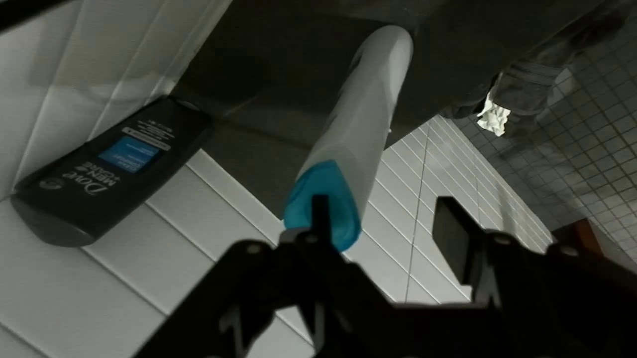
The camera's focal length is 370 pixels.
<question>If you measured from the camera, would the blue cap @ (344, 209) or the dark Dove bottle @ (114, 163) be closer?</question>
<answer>the blue cap</answer>
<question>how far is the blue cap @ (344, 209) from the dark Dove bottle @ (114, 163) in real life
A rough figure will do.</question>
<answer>27 cm</answer>
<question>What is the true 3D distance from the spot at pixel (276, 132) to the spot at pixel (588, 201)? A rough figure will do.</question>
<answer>145 cm</answer>
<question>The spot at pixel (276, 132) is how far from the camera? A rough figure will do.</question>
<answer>43 cm</answer>
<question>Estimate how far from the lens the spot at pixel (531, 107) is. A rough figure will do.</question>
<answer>119 cm</answer>
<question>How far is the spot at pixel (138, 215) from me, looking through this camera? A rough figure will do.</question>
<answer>37 cm</answer>
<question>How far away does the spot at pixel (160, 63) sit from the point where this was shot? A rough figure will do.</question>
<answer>35 cm</answer>
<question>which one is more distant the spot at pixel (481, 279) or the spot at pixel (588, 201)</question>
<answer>the spot at pixel (588, 201)</answer>
